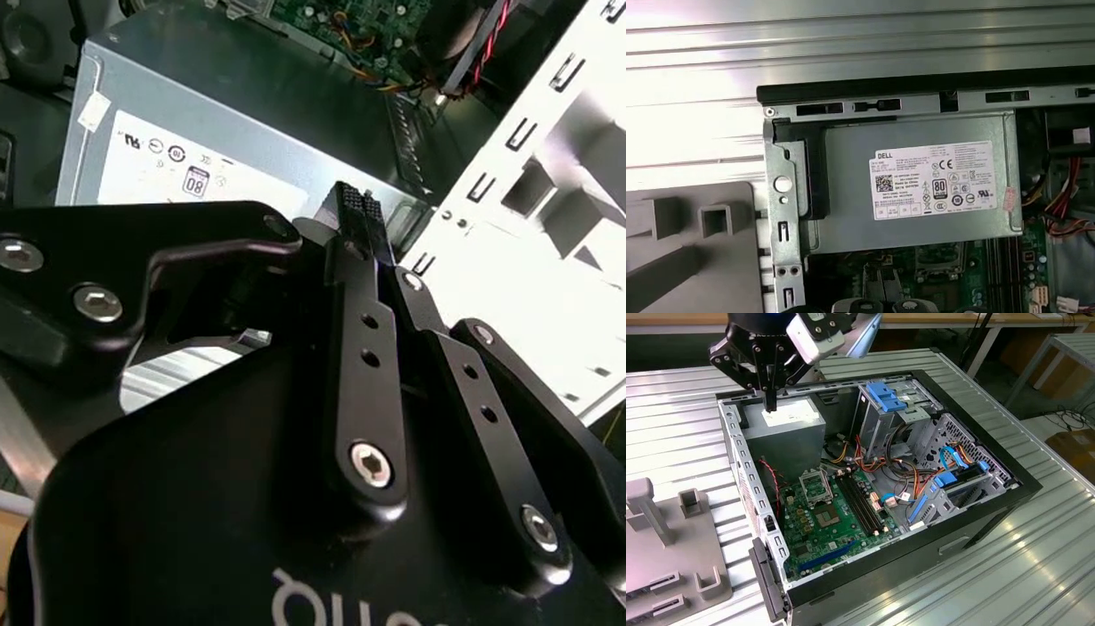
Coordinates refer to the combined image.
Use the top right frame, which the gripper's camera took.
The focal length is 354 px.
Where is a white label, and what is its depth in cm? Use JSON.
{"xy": [912, 182], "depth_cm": 21.8}
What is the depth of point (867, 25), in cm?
37.1
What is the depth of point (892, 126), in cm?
21.6
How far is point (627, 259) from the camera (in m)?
0.358
